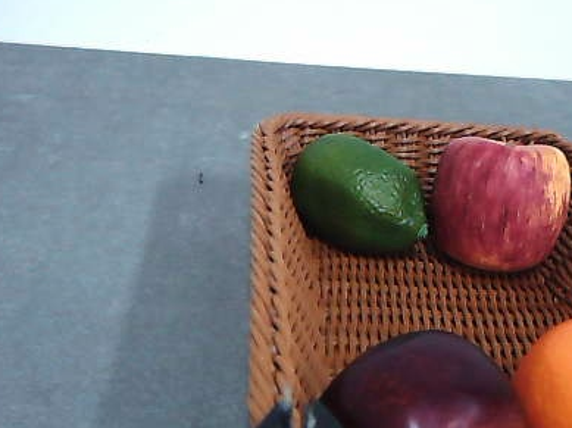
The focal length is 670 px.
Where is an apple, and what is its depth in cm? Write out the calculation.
Pixel: (502, 193)
Edges: (433, 198), (566, 213)
Apparent span = √((566 − 433)² + (213 − 198)²) = 134 px
Real span ≈ 6.7 cm
Depth = focal length × real span / apparent span = 670 × 6.7 / 134 = 33.5 cm
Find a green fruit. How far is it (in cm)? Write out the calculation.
Pixel: (359, 196)
Edges: (296, 166), (427, 231)
Apparent span = √((427 − 296)² + (231 − 166)²) = 146 px
Real span ≈ 8.1 cm
Depth = focal length × real span / apparent span = 670 × 8.1 / 146 = 37.2 cm
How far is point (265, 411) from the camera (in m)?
0.20
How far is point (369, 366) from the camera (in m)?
0.22
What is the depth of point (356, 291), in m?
0.35
